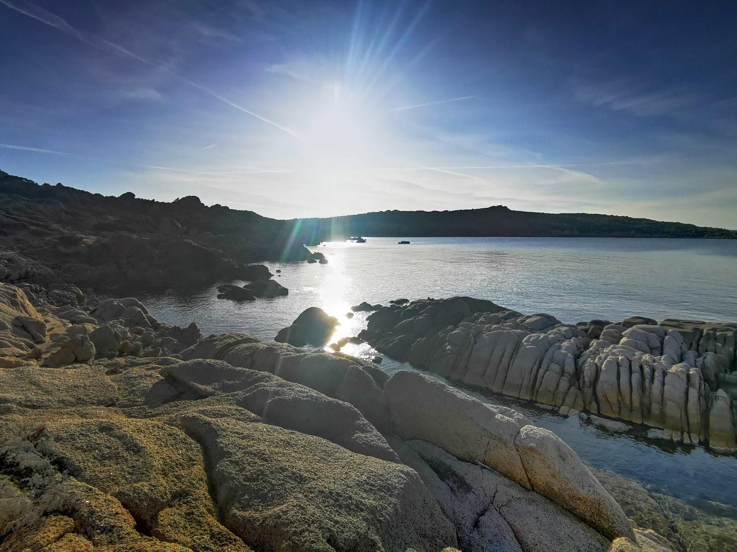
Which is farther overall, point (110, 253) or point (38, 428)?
point (110, 253)

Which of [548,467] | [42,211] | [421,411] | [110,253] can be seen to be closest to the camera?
[548,467]

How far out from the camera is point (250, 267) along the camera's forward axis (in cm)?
5594

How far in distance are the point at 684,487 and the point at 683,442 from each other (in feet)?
9.14

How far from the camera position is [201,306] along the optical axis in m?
37.3

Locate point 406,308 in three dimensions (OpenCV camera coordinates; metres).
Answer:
(2.90, 2.45, 27.97)

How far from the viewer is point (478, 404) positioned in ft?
25.1

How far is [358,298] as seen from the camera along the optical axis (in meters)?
41.8

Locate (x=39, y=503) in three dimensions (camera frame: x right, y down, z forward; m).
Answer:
(-3.17, 2.20, 3.57)

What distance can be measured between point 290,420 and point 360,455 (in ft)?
5.03

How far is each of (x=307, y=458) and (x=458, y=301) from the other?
21543mm

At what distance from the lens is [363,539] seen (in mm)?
4125

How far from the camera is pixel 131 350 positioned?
47.3ft

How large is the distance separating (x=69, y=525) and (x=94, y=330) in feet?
45.1

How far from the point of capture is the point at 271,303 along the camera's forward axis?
40.4 m

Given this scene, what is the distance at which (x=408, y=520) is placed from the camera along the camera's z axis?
4.71 m

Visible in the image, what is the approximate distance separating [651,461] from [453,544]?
10.4 metres

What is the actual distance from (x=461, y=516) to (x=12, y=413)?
23.4ft

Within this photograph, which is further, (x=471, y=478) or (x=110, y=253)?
(x=110, y=253)

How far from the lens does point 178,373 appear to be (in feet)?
26.0

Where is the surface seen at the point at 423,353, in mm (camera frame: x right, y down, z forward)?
(3126, 4444, 21219)

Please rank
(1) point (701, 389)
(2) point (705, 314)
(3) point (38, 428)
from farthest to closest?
(2) point (705, 314) > (1) point (701, 389) > (3) point (38, 428)
